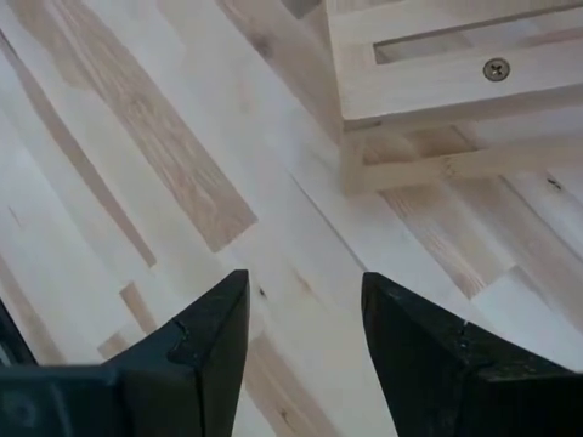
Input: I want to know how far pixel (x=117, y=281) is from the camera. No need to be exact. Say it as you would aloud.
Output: Three hundred thirty-five millimetres
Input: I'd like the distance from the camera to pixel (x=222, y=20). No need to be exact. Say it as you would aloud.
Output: Three hundred forty-seven millimetres
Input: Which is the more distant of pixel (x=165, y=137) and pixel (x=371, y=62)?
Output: Pixel (x=165, y=137)
